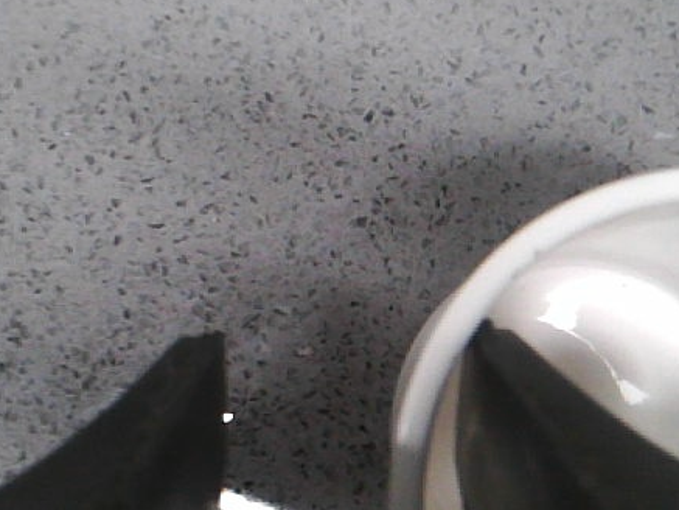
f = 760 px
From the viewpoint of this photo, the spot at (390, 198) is 8 in away.
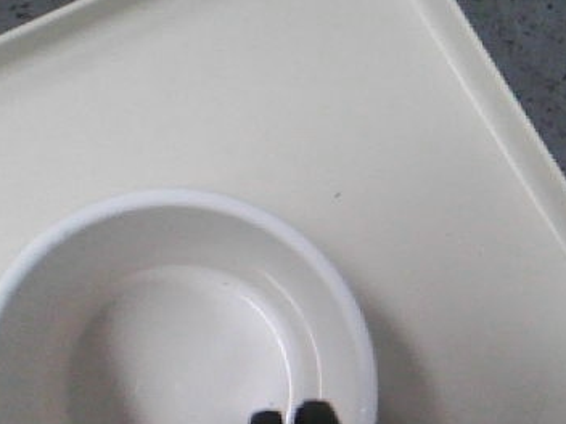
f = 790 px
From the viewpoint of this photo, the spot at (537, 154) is 11 in away.
